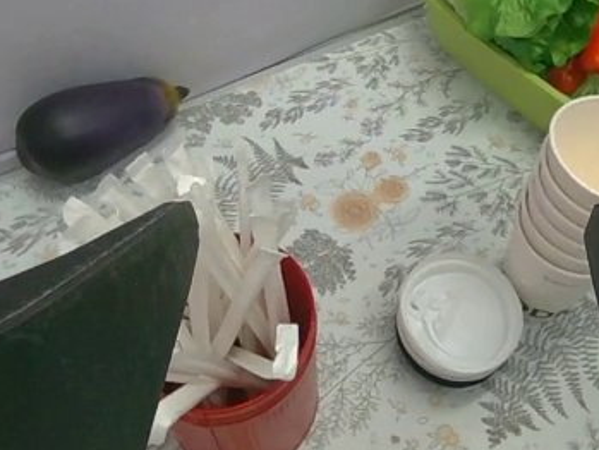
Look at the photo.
On which side of the red cup @ [242, 438], left or right as the camera sees it, should a brace go so it doesn't tip when the gripper pulls it sideways? -> right
Going from the bottom of the image toward the top, which do you get to later: the red cup @ [242, 438] or the white lid @ [459, 310]? -> the white lid
If the robot grabbed the white lid @ [459, 310] when it meant to grab the red cup @ [242, 438], did it err to the right or left? -> right
If I flick the white lid @ [459, 310] sideways toward whichever left-or-right border of the image is closest, does it go left or right? -> right
